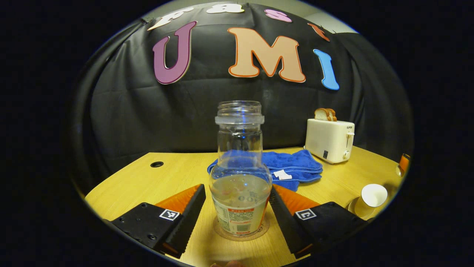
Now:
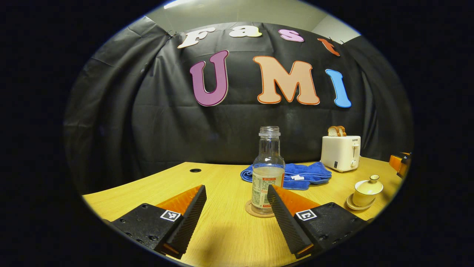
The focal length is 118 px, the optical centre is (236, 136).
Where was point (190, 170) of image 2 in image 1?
[151, 165]
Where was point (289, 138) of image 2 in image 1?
[268, 120]
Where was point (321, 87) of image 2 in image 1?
[308, 65]
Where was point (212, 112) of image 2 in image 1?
[172, 90]
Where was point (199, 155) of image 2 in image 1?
[162, 144]
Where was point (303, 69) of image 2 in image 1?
[288, 45]
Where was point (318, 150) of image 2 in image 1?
[301, 134]
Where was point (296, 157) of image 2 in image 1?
[275, 141]
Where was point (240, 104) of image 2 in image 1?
[207, 78]
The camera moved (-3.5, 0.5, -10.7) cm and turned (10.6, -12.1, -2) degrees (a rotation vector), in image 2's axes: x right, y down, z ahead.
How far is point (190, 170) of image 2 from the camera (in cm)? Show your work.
In image 1: (151, 165)
Lens distortion: too large to triangulate
Depth by eye ≈ 48.2 cm
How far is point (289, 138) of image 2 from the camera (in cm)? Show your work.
In image 1: (268, 120)
Lens distortion: small
With the camera's turn undone = (268, 120) rotated by (-10.6, 12.1, 2) degrees = (297, 143)
Disparity in x = 297 - 289 = 8 px, too small to triangulate
Depth by eye ≈ 52.9 cm
